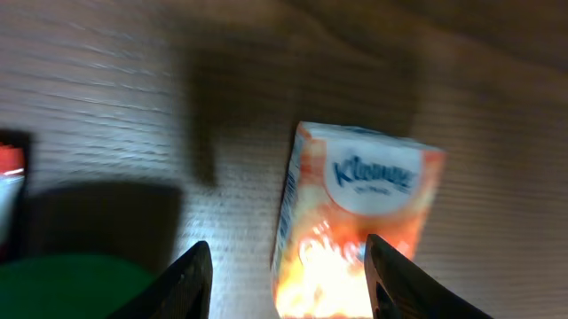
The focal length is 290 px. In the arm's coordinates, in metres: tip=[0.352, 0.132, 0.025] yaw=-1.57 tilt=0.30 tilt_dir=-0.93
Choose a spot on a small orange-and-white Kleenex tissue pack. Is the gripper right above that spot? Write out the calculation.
Small orange-and-white Kleenex tissue pack: at (364, 176)
Going straight down, the gripper lands at: (262, 219)
Error right in the picture ~ 0.029 m
Error up in the picture ~ 0.027 m
Picture right, in the arm's axes = (cos(yaw), sin(yaw)) = (cos(-1.57), sin(-1.57)) = (0.001, -1.000)
Picture up, in the arm's axes = (-sin(yaw), cos(yaw)) = (1.000, 0.001)
Move = error right * picture right + error up * picture up = 0.029 * (0.001, -1.000) + 0.027 * (1.000, 0.001) = (0.027, -0.029) m
Target = tip + move = (0.352, 0.132) + (0.027, -0.029) = (0.379, 0.103) m
Length of the move = sqrt(0.027**2 + (-0.029)**2) = 0.040 m
Lined up (within 0.02 m)? 0.040 >= 0.02, so no
